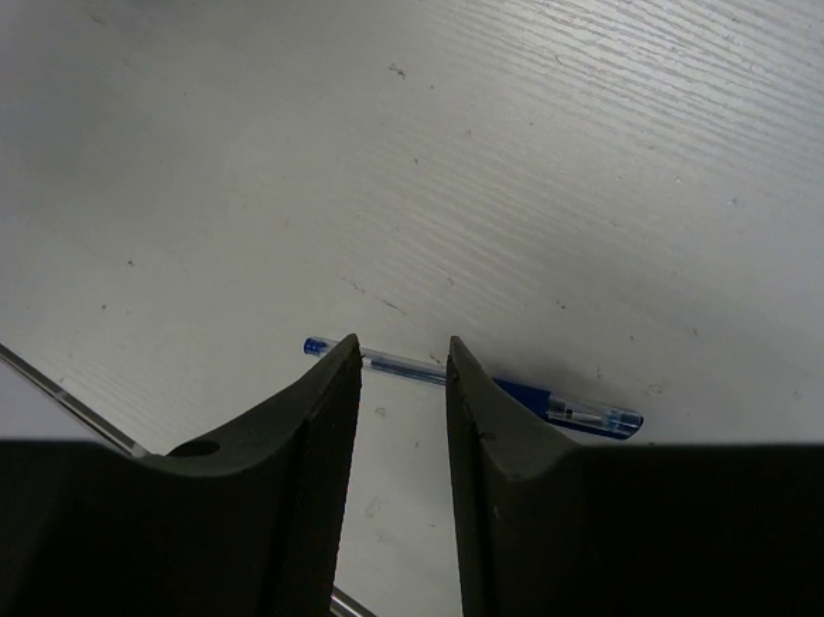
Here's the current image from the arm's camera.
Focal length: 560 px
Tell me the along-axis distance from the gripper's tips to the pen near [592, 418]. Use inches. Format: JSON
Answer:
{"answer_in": 0.7}
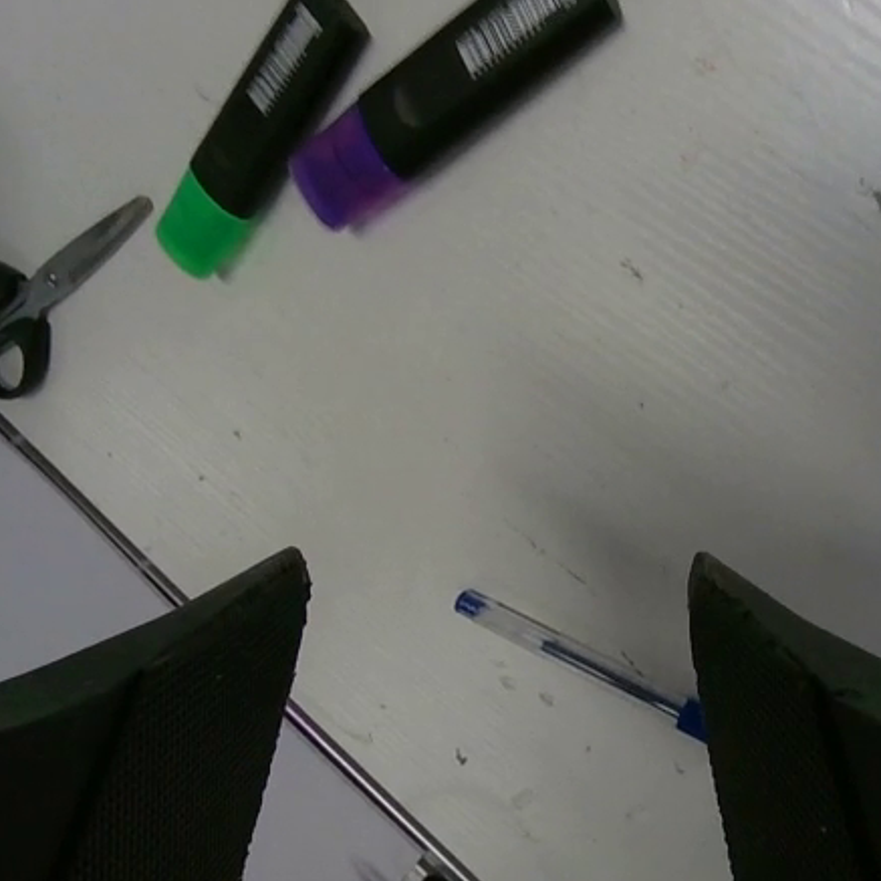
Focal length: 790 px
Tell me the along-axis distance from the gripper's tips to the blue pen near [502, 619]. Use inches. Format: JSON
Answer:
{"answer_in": 2.2}
